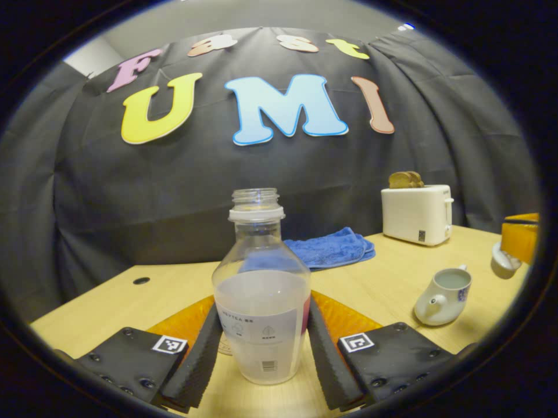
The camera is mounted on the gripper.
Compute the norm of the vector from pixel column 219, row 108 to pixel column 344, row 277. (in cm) 66.6 cm
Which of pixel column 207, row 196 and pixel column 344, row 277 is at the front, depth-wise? Pixel column 344, row 277
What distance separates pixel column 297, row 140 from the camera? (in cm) 55.0 cm
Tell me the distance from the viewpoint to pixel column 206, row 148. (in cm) 51.9 cm
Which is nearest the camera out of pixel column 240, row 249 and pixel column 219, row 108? Pixel column 240, row 249
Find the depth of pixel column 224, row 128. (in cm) 52.1 cm
